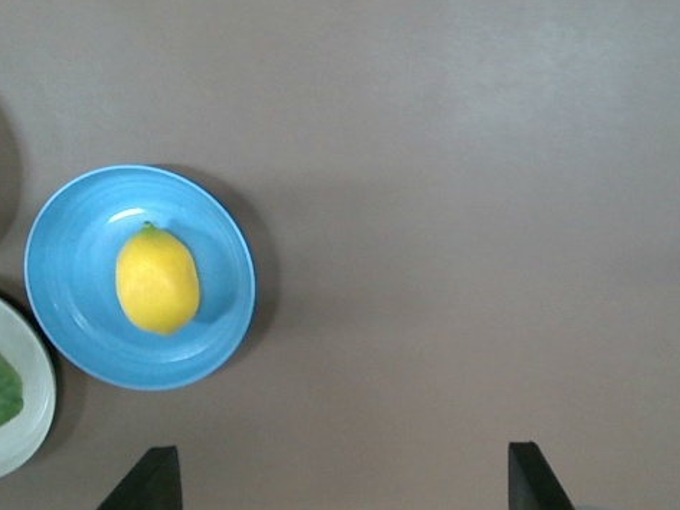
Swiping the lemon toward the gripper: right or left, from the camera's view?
Right.

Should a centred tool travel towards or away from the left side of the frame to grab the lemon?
Towards.

